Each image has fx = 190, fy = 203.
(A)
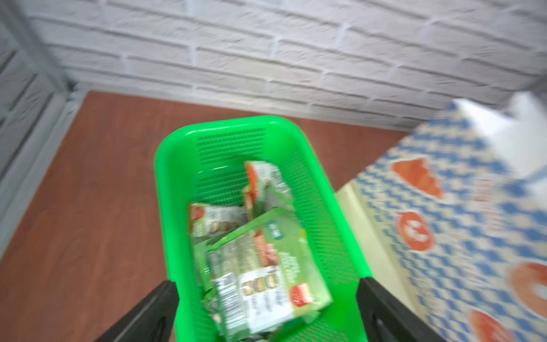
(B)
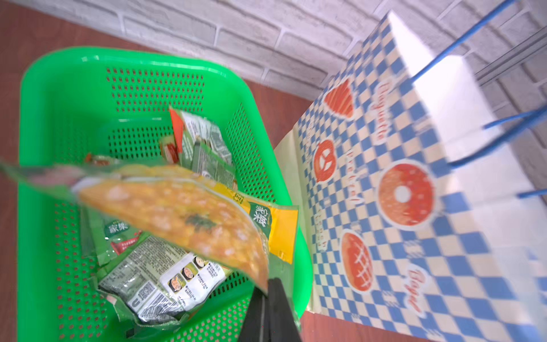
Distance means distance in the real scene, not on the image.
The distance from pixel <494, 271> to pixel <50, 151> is 38 cm.
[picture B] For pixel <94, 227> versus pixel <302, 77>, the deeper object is pixel <302, 77>.
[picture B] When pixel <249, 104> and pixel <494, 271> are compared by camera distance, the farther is pixel <249, 104>.
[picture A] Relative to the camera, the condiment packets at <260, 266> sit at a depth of 27 cm.
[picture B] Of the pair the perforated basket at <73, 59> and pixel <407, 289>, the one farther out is the perforated basket at <73, 59>.
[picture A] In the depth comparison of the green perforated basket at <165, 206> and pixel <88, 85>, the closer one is the green perforated basket at <165, 206>.
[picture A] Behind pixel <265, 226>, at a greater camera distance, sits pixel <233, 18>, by 8 cm.
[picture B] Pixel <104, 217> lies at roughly 23 cm from the camera.
